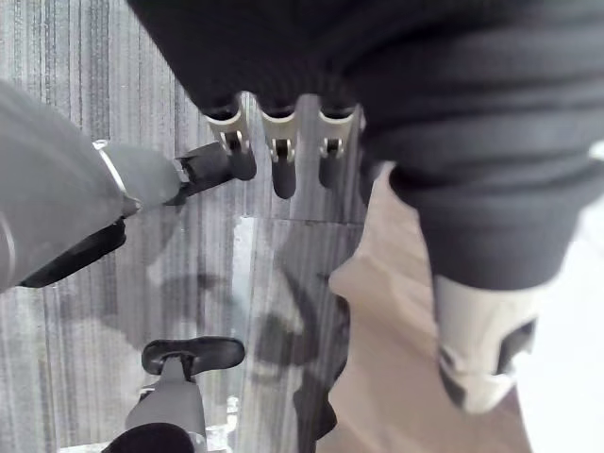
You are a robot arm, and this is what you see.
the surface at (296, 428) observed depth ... 72.2 centimeters
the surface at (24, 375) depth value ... 55.4 centimeters
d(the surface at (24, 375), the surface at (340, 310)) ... 65.7 centimeters
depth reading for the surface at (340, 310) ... 70.4 centimeters
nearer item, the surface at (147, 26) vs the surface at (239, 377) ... the surface at (147, 26)
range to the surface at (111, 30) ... 50.8 centimeters
